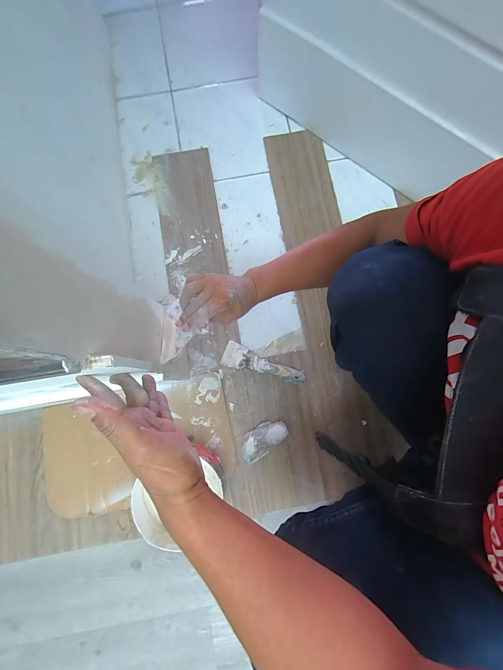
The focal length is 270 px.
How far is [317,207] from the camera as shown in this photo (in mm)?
697

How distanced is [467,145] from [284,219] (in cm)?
38.4

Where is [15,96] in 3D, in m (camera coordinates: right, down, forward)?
(-0.388, -0.393, 0.450)

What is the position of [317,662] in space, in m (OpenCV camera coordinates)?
(0.043, 0.216, 0.180)

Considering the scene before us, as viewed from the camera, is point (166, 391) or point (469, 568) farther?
point (166, 391)

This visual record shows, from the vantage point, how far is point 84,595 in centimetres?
55.7

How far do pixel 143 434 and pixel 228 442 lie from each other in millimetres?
421

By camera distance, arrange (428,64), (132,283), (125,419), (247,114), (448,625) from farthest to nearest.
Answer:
(247,114) > (132,283) > (428,64) > (448,625) > (125,419)

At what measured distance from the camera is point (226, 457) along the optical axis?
1.986ft

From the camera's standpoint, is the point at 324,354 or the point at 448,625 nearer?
the point at 448,625

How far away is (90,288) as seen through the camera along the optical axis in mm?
276

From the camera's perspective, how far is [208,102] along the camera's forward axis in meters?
0.74

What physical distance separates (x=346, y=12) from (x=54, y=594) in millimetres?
1253

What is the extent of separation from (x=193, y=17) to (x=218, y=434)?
1.17m

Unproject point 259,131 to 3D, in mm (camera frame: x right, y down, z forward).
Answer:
(21, -546, 734)

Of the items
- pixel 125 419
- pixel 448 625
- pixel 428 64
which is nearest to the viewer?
pixel 125 419

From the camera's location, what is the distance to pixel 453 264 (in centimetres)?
26.6

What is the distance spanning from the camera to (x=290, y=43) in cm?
59.0

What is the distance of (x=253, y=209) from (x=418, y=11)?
0.41 metres

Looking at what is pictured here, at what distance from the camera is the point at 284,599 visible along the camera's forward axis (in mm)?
202

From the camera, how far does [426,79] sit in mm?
483

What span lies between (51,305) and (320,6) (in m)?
0.71

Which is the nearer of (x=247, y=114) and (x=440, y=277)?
(x=440, y=277)
